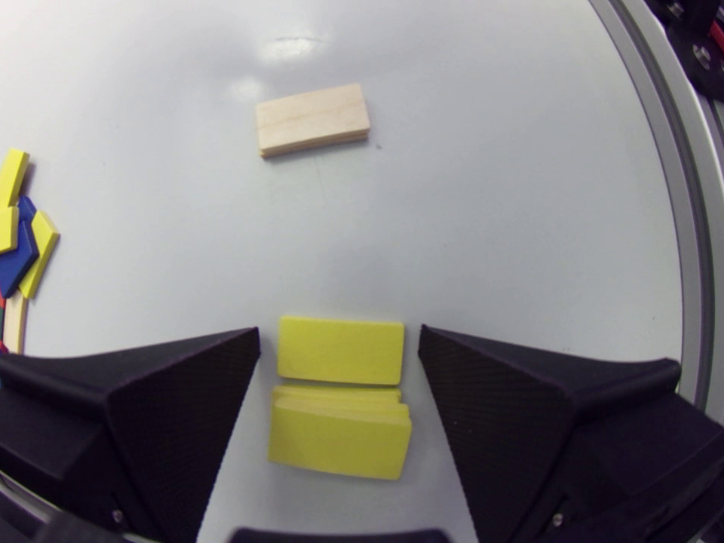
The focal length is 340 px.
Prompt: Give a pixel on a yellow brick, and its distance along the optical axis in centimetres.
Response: (342, 351), 11.8 cm

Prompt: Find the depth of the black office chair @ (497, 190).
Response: The camera can't see the black office chair from here.

